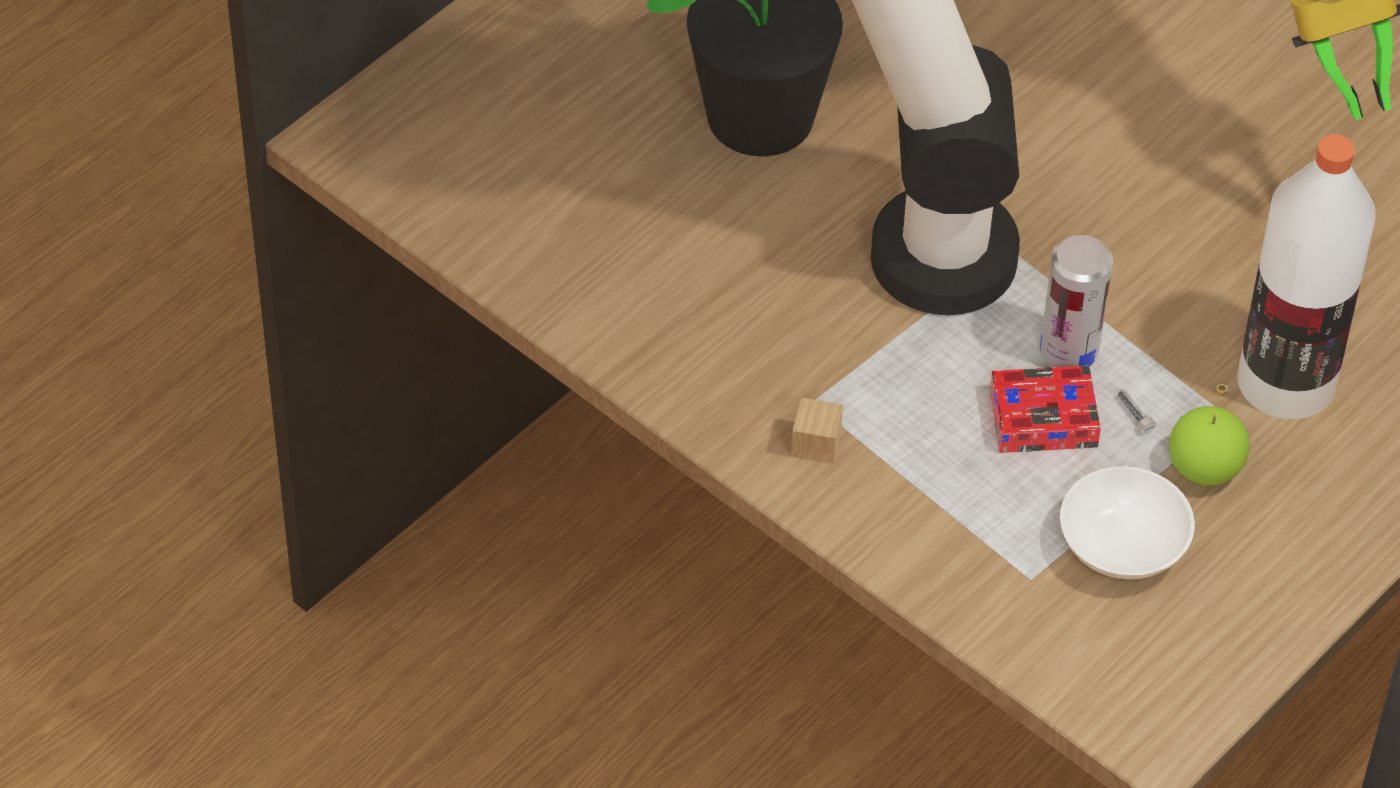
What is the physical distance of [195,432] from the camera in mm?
4471

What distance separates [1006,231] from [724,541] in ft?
2.778

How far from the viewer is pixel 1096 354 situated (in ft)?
11.763

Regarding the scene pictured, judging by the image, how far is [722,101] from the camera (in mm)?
3681

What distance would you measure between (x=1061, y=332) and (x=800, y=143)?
35.1 centimetres

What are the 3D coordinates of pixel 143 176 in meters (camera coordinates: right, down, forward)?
(-0.645, -0.252, 4.698)

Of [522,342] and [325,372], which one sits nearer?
[522,342]

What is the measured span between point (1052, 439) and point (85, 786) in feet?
3.967

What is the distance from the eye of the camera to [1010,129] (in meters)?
3.492

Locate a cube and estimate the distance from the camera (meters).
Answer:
(817,430), 3.500 meters

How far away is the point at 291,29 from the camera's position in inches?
144.29

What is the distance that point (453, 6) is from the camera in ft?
12.631

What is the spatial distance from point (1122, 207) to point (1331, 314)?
317mm

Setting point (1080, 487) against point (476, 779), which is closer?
point (1080, 487)

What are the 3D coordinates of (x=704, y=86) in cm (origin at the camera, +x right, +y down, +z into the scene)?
(0.4, -28.0, 369.2)

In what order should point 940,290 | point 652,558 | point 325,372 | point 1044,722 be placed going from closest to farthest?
1. point 1044,722
2. point 940,290
3. point 325,372
4. point 652,558

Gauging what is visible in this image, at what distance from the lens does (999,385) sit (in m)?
3.545

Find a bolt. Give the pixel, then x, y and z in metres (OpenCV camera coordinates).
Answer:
[1142, 419], at (0.387, 0.022, 3.542)

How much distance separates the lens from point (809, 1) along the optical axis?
145.16 inches
